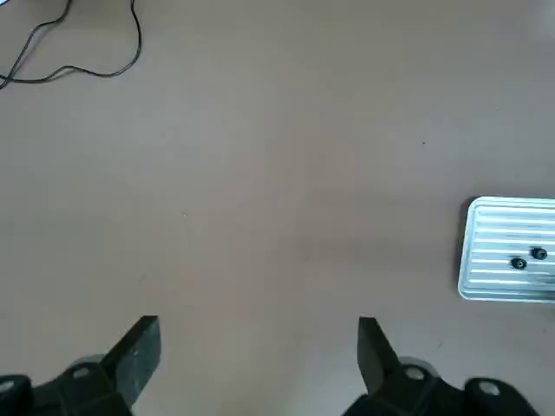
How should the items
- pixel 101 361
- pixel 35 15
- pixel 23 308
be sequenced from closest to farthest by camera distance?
pixel 101 361 → pixel 35 15 → pixel 23 308

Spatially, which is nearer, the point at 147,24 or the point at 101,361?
the point at 101,361

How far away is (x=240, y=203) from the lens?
616mm

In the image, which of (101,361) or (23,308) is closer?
(101,361)

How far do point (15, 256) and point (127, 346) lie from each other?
2.235 feet

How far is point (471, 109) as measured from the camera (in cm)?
59.3

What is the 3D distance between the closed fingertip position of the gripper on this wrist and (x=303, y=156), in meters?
0.475

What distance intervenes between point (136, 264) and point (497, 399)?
0.639 metres

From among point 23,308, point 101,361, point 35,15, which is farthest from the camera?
point 23,308

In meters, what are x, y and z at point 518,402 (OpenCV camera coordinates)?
(0.060, 0.048, 0.084)

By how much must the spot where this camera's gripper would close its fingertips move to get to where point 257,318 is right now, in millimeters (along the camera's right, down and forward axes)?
(-34, 154, 495)

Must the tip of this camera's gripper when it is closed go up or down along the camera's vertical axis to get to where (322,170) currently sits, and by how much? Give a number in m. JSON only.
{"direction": "up", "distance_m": 0.127}

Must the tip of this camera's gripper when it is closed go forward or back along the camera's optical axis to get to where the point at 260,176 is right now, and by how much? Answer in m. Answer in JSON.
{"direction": "forward", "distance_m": 0.452}

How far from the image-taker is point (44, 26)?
0.566 meters

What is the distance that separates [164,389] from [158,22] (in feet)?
2.264

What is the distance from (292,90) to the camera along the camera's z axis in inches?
23.06

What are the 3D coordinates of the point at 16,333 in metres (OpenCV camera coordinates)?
(-0.513, 0.235, 0.651)

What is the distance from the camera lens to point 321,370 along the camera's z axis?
0.669m

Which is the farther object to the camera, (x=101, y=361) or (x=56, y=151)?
(x=56, y=151)

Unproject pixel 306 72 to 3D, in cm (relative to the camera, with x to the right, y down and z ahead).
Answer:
(4.8, -24.4, 58.1)

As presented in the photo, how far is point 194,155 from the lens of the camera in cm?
60.2

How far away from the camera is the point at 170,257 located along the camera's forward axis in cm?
63.0

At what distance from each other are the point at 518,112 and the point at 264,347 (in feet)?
2.099

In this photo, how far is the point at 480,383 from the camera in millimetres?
91

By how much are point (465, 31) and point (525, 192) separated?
310 millimetres

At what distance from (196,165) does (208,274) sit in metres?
0.204

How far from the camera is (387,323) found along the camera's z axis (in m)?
0.655
